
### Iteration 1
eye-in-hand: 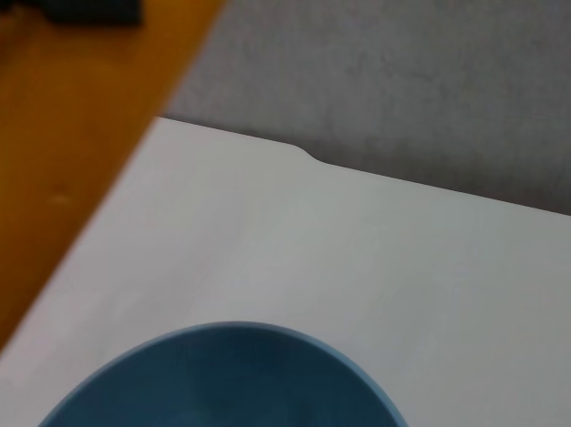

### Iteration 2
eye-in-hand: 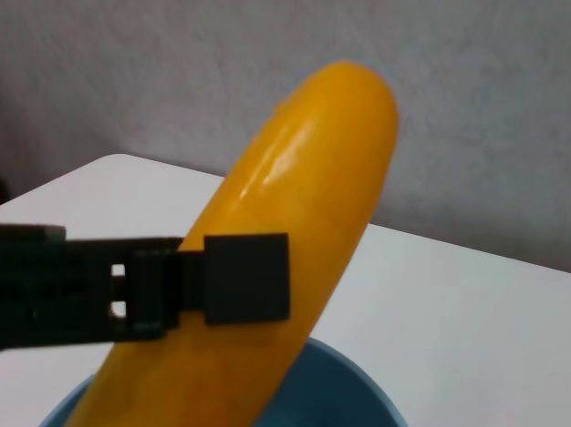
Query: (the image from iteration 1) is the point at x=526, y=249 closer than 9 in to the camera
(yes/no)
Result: no
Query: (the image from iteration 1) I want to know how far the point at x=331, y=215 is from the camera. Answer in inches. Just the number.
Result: 21.1
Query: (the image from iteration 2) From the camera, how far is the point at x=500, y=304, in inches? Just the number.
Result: 19.2
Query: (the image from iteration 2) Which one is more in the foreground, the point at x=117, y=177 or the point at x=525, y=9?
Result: point at x=525, y=9
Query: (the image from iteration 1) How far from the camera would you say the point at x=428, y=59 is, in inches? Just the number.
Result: 21.3
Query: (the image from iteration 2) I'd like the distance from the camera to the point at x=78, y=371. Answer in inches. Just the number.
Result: 17.9
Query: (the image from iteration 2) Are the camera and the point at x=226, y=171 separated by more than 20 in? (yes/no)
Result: yes
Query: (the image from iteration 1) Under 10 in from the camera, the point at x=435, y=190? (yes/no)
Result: no
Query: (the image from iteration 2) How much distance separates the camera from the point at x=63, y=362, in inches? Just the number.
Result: 18.4
